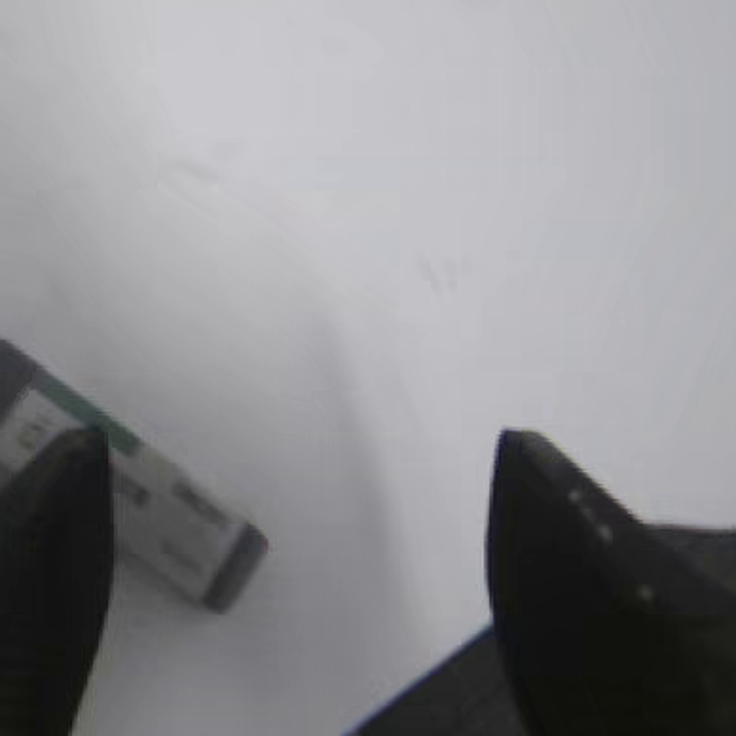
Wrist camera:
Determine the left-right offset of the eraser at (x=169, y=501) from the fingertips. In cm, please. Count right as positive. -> -2.1
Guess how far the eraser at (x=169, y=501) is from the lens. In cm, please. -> 15.5
